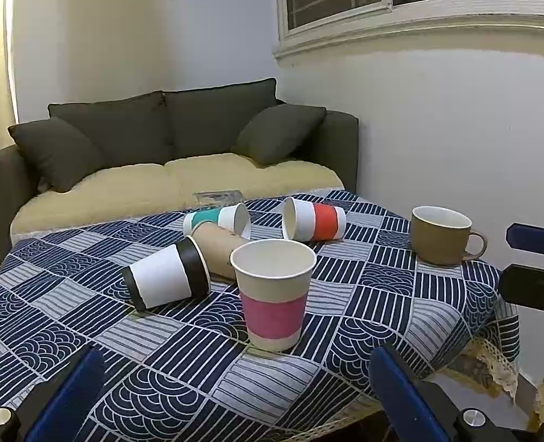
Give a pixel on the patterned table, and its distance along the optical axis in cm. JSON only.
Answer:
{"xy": [152, 380], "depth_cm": 25.3}

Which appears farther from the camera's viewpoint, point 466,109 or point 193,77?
point 193,77

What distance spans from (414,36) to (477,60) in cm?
23.9

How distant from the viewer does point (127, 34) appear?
1319mm

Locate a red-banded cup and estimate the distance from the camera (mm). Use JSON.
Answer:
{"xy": [314, 218], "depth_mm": 509}

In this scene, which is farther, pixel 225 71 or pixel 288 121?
pixel 225 71

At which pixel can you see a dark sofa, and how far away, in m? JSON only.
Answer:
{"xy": [173, 155], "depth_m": 1.438}

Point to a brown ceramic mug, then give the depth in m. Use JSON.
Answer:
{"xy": [442, 236], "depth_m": 0.434}

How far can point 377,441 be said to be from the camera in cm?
56.0

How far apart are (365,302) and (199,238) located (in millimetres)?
221

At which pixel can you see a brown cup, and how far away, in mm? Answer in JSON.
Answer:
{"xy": [219, 252], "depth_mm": 408}

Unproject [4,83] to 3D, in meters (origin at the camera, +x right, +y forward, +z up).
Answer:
(-1.341, 1.191, 0.773)

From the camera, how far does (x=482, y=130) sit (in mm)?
703

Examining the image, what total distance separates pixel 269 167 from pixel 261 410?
98.3 centimetres

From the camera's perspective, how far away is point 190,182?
3.504 feet

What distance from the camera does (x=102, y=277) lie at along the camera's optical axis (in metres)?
0.425

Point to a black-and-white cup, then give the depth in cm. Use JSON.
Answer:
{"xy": [166, 274], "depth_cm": 34.7}

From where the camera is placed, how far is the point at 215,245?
41.1 cm

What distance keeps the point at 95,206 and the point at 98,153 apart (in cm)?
45.3

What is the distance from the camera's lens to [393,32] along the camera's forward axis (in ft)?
2.899

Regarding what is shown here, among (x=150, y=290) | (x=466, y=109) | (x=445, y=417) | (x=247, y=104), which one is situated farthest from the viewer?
(x=247, y=104)

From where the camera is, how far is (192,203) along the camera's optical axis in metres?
0.992

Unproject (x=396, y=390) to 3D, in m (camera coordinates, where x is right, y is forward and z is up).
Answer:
(0.038, 0.083, -0.048)
